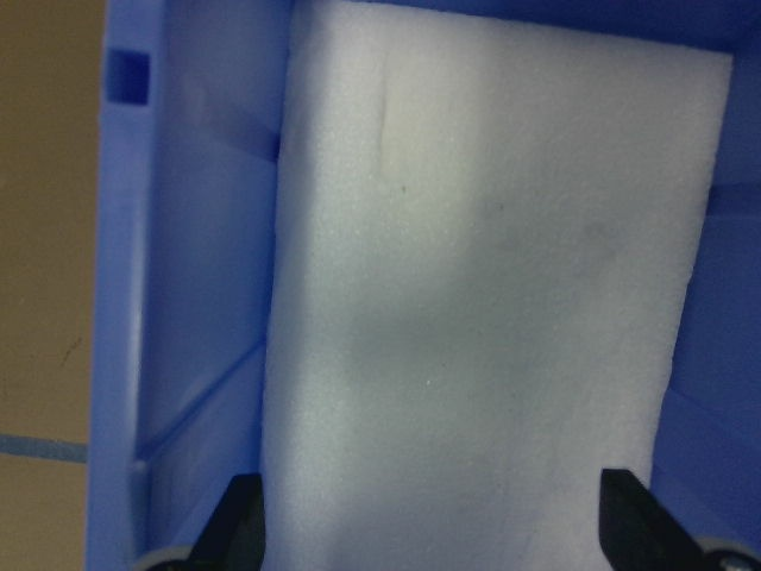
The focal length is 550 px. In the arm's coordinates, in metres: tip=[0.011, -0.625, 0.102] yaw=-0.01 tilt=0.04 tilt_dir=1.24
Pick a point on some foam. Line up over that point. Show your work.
Foam: at (495, 181)
Going straight down, the gripper lands at: (412, 411)
Offset right in the image: about 0.035 m
Offset up in the image: about 0.094 m
Image right, in the arm's axes = (cos(yaw), sin(yaw)) = (cos(-0.01), sin(-0.01)) = (1.000, -0.010)
Image up, in the arm's axes = (-sin(yaw), cos(yaw)) = (0.010, 1.000)
Move = offset right * image right + offset up * image up = 0.035 * (1.000, -0.010) + 0.094 * (0.010, 1.000) = (0.036, 0.094) m
New position = tip + move = (0.011, -0.625) + (0.036, 0.094) = (0.047, -0.531) m
Length of the move = sqrt(0.036^2 + 0.094^2) = 0.101 m
Lined up already (within 0.02 m)? 0.101 >= 0.02, so no
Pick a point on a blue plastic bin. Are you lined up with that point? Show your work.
Blue plastic bin: at (194, 68)
Going straight down, the gripper lands at: (412, 411)
Offset right in the image: about -0.056 m
Offset up in the image: about 0.113 m
Image right, in the arm's axes = (cos(yaw), sin(yaw)) = (cos(-0.01), sin(-0.01)) = (1.000, -0.010)
Image up, in the arm's axes = (-sin(yaw), cos(yaw)) = (0.010, 1.000)
Move = offset right * image right + offset up * image up = -0.056 * (1.000, -0.010) + 0.113 * (0.010, 1.000) = (-0.055, 0.114) m
New position = tip + move = (0.011, -0.625) + (-0.055, 0.114) = (-0.044, -0.511) m
Length of the move = sqrt((-0.055)^2 + 0.114^2) = 0.127 m
Lined up (within 0.02 m)? 0.127 >= 0.02, so no
